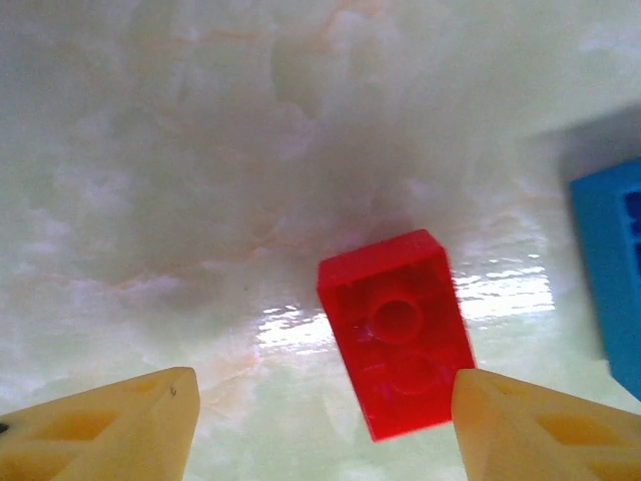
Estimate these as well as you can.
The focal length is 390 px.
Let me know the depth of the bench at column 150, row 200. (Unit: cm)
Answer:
Its depth is about 11.2 cm.
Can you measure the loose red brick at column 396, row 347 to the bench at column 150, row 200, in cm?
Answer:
Close to 7.9 cm.
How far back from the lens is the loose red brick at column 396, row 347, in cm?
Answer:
Depth: 10.0 cm.
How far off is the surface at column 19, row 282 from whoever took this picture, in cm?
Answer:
It's roughly 12.0 cm from the lens.
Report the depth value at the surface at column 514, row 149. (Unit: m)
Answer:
Estimated at 0.107 m.
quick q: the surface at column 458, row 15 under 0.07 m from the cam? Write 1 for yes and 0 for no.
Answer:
0
